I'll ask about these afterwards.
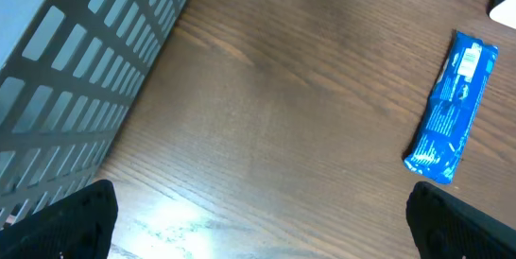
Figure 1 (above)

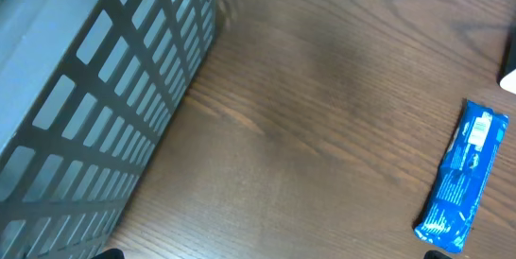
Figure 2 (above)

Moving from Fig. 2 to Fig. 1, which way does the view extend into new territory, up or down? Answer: Down.
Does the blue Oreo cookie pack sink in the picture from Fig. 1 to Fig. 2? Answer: Yes.
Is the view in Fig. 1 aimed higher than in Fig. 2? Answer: No.
